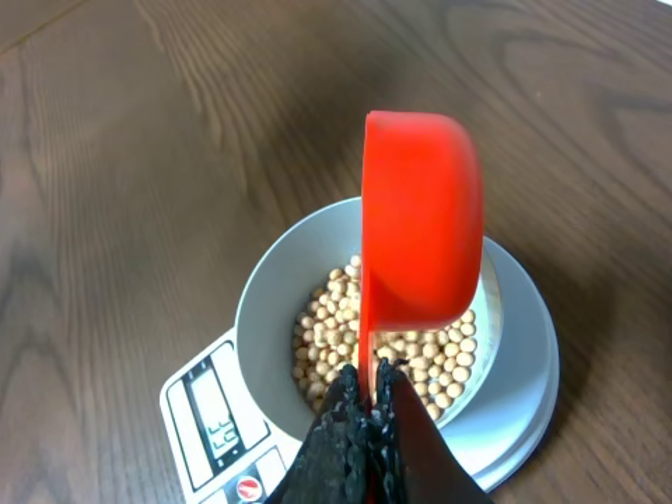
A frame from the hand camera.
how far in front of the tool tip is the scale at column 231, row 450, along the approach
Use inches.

Looking down the gripper's axis, the fingertips are behind the scale at column 231, row 450 by 4.3 inches.

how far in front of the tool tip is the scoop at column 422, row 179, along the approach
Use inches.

Looking down the gripper's axis, the fingertips are behind the scoop at column 422, row 179 by 1.1 inches.

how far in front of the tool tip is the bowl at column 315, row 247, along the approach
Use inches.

Looking down the gripper's axis, the fingertips are behind the bowl at column 315, row 247 by 5.7 inches.

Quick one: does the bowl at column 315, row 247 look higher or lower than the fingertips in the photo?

The bowl at column 315, row 247 is higher in the photo.

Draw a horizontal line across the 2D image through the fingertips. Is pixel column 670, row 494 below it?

Yes.

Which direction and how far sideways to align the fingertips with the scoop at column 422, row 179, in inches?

The arm's lateral step to align the jaws with the scoop at column 422, row 179 is 0.6 inches right.

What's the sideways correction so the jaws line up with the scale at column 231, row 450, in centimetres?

I need to move sideways to line up with the scale at column 231, row 450, and the move is 7.0 centimetres left.

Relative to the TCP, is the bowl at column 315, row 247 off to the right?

no

